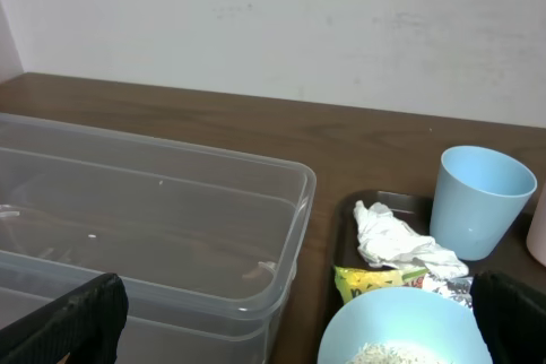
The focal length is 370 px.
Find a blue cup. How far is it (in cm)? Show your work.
Position in the image: (477, 216)
Edges: (439, 175), (510, 224)
Apparent span = √((510 - 439)² + (224 - 175)²) = 86 px
True span ≈ 6.9 cm
Depth = focal length · true span / apparent span = 370 · 6.9 / 86 = 29.7 cm
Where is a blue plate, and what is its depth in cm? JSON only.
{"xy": [395, 313], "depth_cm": 23.7}
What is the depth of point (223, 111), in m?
0.57
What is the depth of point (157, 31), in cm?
58.5
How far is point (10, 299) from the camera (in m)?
0.20
